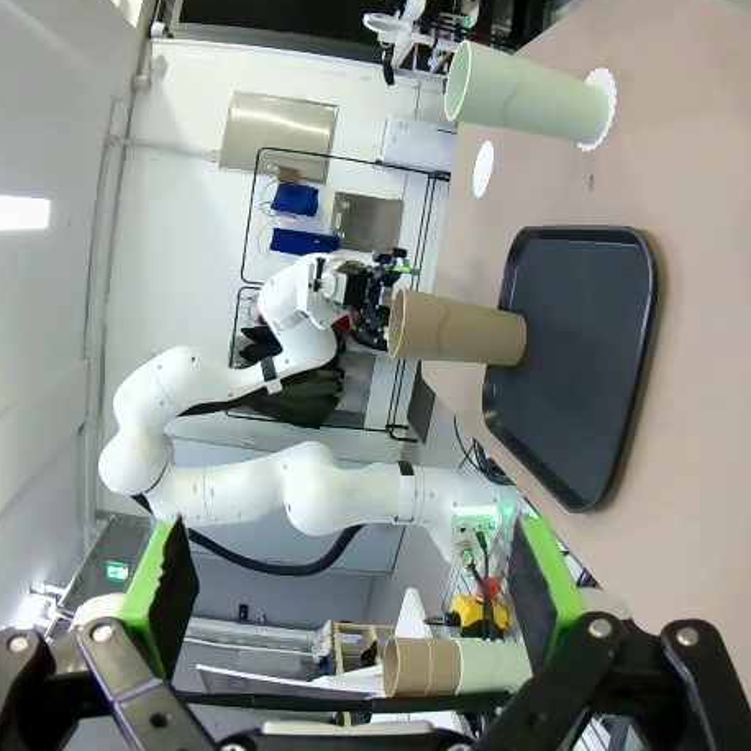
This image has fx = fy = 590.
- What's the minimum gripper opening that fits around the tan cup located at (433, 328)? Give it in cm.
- 7.0 cm.
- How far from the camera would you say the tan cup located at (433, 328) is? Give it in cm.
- 66.9 cm.
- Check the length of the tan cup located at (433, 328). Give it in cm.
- 16.8 cm.
